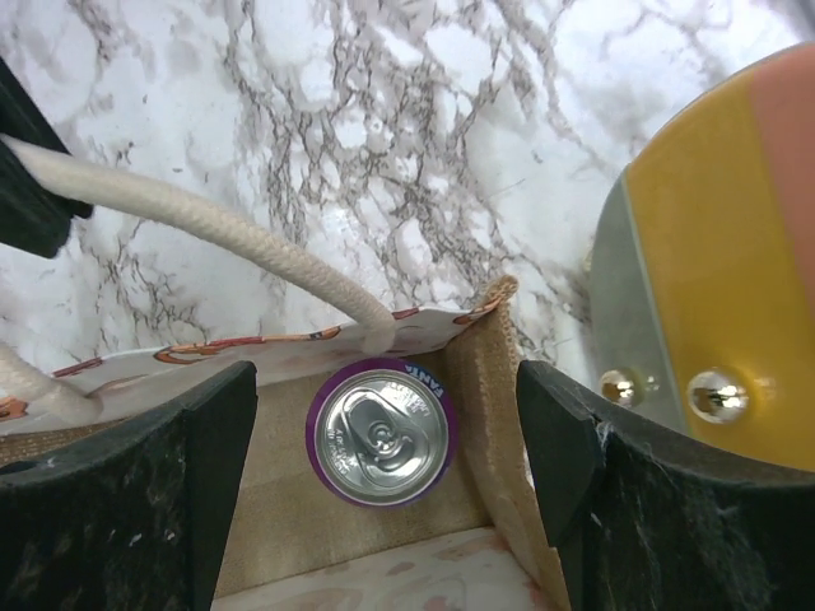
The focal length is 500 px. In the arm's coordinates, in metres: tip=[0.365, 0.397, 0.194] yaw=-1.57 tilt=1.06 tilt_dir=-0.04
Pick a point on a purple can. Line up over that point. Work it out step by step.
Purple can: pixel (380, 423)
Going straight down, the gripper lands at: (381, 377)
Offset right in the image ≈ -0.001 m
Offset up in the image ≈ -0.018 m
Image right, in the arm's axes = (cos(yaw), sin(yaw)) = (cos(-1.57), sin(-1.57)) = (0.001, -1.000)
Image up, in the arm's axes = (-sin(yaw), cos(yaw)) = (1.000, 0.001)
Move = offset right × image right + offset up × image up = -0.001 × (0.001, -1.000) + (-0.018) × (1.000, 0.001) = (-0.018, 0.001) m
Goal = tip + move = (0.365, 0.397) + (-0.018, 0.001) = (0.347, 0.398) m
Distance to move = √((-0.018)² + 0.001²) = 0.018 m
Lined up before the move (within 0.02 m)? 0.018 < 0.02, so yes
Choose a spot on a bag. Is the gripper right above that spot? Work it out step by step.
Bag: pixel (293, 528)
Going straight down, the gripper lands at: (381, 377)
Offset right in the image ≈ -0.050 m
Offset up in the image ≈ -0.086 m
Image right, in the arm's axes = (cos(yaw), sin(yaw)) = (cos(-1.57), sin(-1.57)) = (0.001, -1.000)
Image up, in the arm's axes = (-sin(yaw), cos(yaw)) = (1.000, 0.001)
Move = offset right × image right + offset up × image up = -0.050 × (0.001, -1.000) + (-0.086) × (1.000, 0.001) = (-0.086, 0.050) m
Goal = tip + move = (0.365, 0.397) + (-0.086, 0.050) = (0.279, 0.447) m
Distance to move = √((-0.086)² + 0.050²) = 0.099 m
Lined up (within 0.02 m)? 0.099 ≥ 0.02, so no
